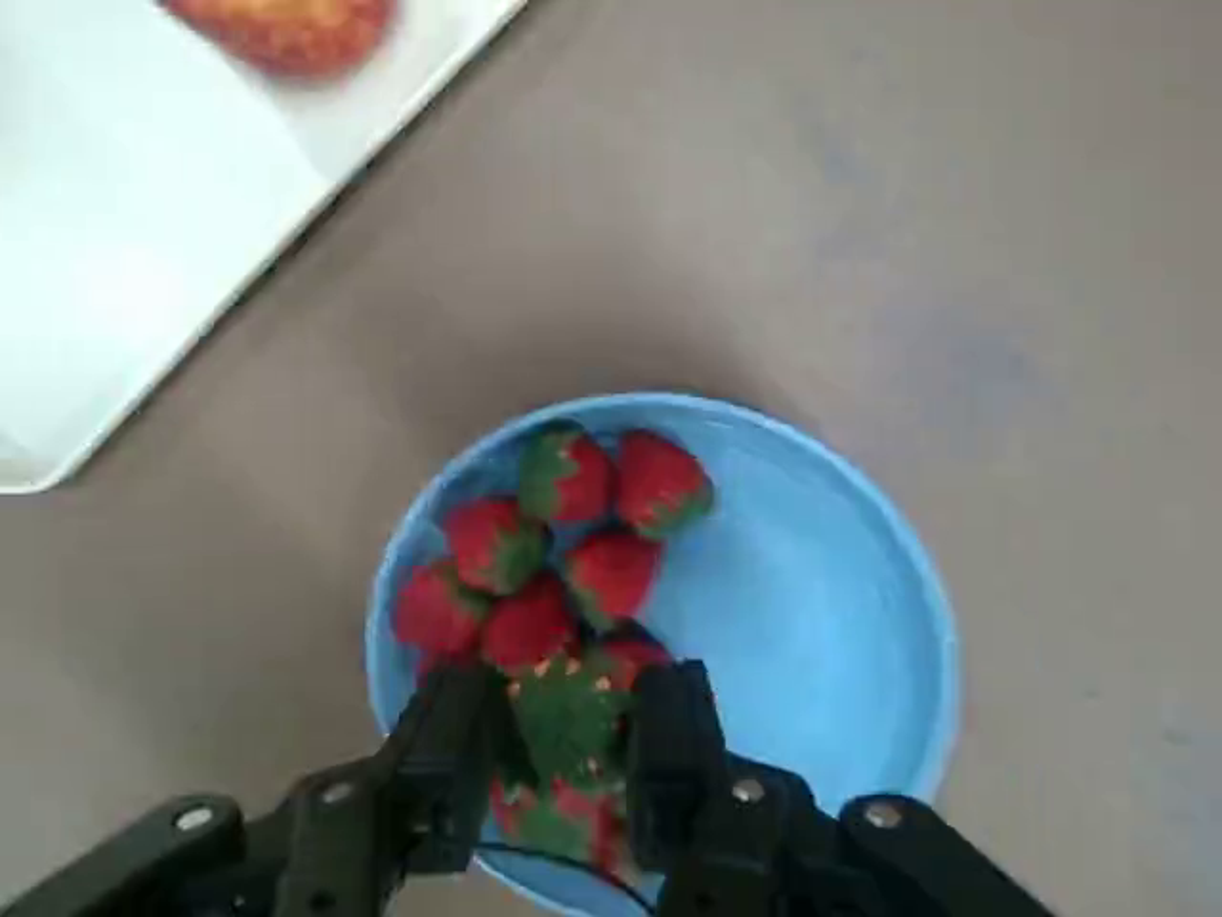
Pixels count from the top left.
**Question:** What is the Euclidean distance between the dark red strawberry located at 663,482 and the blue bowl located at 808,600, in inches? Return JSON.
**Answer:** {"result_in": 2.9}

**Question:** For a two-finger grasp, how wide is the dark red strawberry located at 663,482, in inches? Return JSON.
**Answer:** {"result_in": 1.1}

